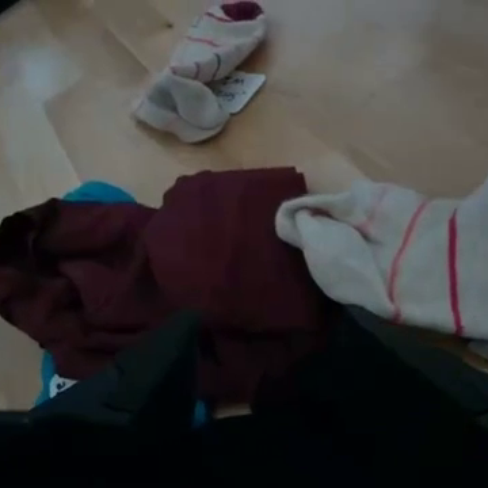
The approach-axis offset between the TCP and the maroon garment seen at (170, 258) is 79 mm.
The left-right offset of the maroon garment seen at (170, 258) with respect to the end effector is 35 mm to the left.
